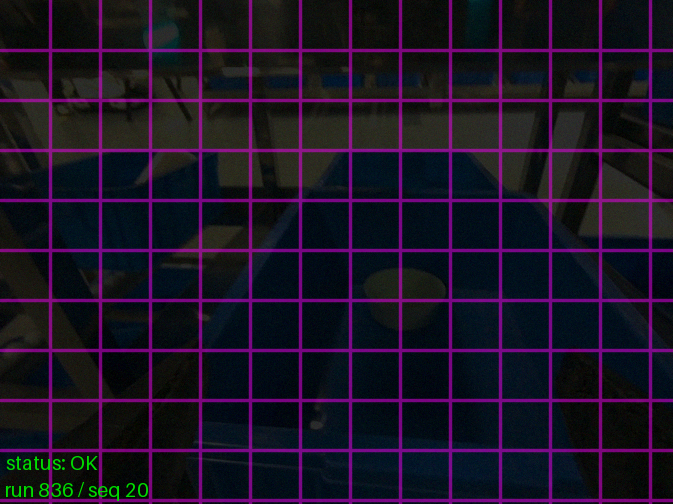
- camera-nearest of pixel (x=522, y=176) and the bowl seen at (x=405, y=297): the bowl seen at (x=405, y=297)
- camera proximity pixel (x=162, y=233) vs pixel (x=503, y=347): pixel (x=503, y=347)
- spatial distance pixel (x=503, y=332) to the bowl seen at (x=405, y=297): 15.3 centimeters
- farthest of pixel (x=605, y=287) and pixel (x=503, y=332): pixel (x=503, y=332)
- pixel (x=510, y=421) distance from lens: 46.4 centimeters
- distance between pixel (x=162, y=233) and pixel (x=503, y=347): 66.7 centimeters
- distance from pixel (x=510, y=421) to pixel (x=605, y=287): 18.0 centimeters
